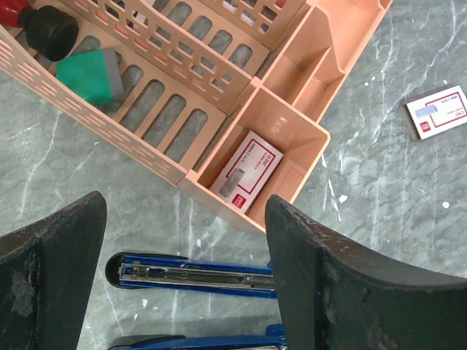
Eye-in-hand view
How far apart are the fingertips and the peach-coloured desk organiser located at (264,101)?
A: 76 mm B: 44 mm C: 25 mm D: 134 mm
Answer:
D: 134 mm
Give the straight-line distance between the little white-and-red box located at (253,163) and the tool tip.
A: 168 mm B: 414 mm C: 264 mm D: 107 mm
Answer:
A: 168 mm
